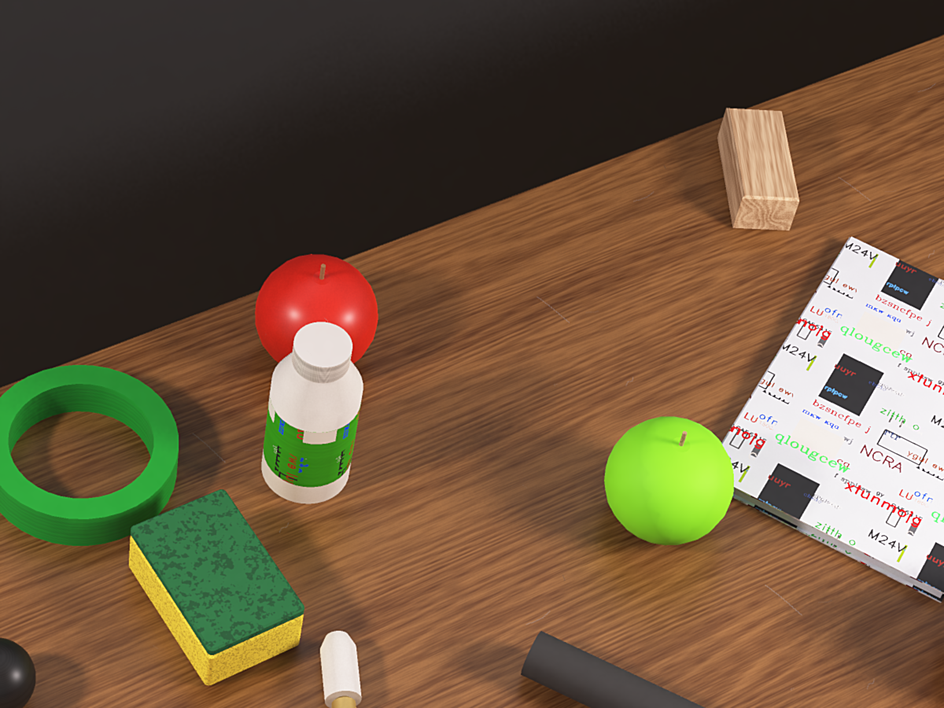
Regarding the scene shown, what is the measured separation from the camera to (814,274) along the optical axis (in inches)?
59.48

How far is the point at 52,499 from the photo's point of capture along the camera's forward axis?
1.30 metres

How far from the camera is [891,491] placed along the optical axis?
55.15 inches

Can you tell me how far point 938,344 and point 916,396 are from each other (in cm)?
4.5

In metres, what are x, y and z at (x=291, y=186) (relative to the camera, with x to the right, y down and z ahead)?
(-0.134, -0.124, 1.866)

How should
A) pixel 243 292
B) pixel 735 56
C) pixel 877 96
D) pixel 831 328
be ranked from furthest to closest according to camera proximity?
pixel 735 56 → pixel 243 292 → pixel 877 96 → pixel 831 328

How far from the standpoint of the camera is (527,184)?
2042 millimetres

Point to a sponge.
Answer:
[215, 586]

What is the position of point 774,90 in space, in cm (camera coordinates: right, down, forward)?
(25.8, -22.4, 215.0)

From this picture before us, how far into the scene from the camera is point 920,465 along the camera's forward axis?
4.644ft

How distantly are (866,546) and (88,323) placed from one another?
700mm

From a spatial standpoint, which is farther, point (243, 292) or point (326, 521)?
point (243, 292)

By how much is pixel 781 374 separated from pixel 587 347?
0.11 meters

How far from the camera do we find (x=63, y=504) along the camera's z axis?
1.30 m

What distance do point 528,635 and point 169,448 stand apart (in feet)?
0.70

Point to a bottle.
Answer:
(312, 416)

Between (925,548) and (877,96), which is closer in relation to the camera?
(925,548)

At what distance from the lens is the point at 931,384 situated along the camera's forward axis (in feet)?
4.78

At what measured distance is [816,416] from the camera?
4.684ft
